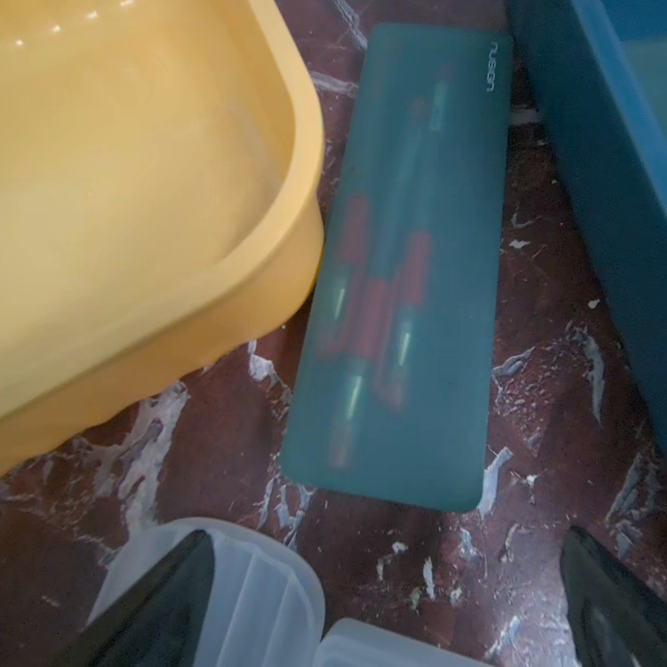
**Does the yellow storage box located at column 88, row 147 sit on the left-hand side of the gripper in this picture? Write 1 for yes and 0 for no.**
1

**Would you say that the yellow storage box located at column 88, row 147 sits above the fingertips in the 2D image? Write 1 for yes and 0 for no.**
1

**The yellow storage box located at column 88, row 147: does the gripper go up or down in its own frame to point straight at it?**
up

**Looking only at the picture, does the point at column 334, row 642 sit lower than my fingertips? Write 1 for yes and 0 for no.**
1

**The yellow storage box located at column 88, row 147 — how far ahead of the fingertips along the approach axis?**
15.2 cm

